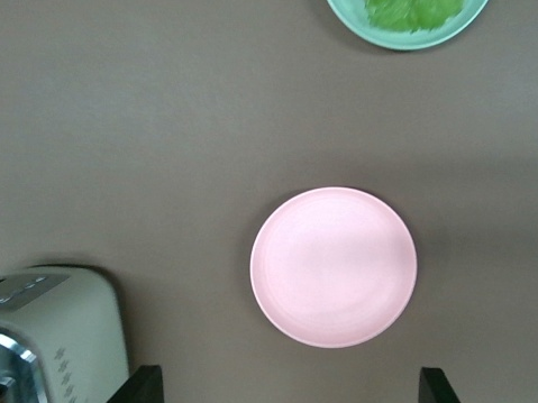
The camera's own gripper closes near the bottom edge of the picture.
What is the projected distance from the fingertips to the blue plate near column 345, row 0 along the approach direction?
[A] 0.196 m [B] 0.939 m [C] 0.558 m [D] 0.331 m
D
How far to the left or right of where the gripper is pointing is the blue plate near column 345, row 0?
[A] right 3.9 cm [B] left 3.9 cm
A
